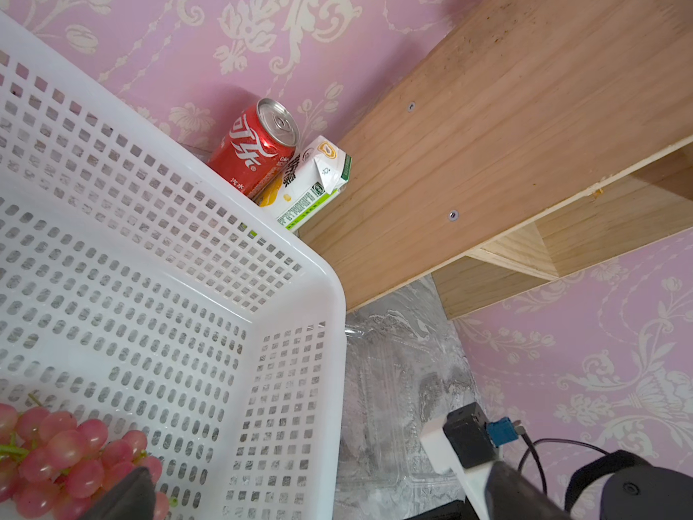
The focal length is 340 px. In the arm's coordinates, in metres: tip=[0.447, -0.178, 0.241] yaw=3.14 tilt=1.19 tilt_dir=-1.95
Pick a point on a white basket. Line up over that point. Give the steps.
White basket: at (135, 297)
Going straight down, the gripper lands at: (102, 505)
Offset right in the image ≈ -0.019 m, ignoring height (the point only appears right of the landing spot because of the viewpoint)
Offset up in the image ≈ 0.147 m
Image right, in the arm's axes = (cos(yaw), sin(yaw)) = (cos(3.14), sin(3.14)) = (-1.000, 0.002)
Image up, in the arm's axes = (-sin(yaw), cos(yaw)) = (-0.002, -1.000)
Move = offset right · image right + offset up · image up = -0.019 · (-1.000, 0.002) + 0.147 · (-0.002, -1.000) = (0.019, -0.147) m
New position = tip + move = (0.447, -0.178) + (0.019, -0.147) = (0.466, -0.325) m
Length of the move = √(0.019² + (-0.147)²) = 0.148 m
Lined up before the move (within 0.02 m)? 0.148 ≥ 0.02, so no
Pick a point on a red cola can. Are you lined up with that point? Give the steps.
Red cola can: at (256, 148)
Going straight down, the gripper lands at: (102, 505)
Offset right in the image ≈ 0.028 m
Offset up in the image ≈ 0.286 m
Image right, in the arm's axes = (cos(yaw), sin(yaw)) = (cos(3.14), sin(3.14)) = (-1.000, 0.002)
Image up, in the arm's axes = (-sin(yaw), cos(yaw)) = (-0.002, -1.000)
Move = offset right · image right + offset up · image up = 0.028 · (-1.000, 0.002) + 0.286 · (-0.002, -1.000) = (-0.029, -0.286) m
New position = tip + move = (0.447, -0.178) + (-0.029, -0.286) = (0.418, -0.464) m
Length of the move = √((-0.029)² + (-0.286)²) = 0.287 m
Lined up (within 0.02 m)? 0.287 ≥ 0.02, so no
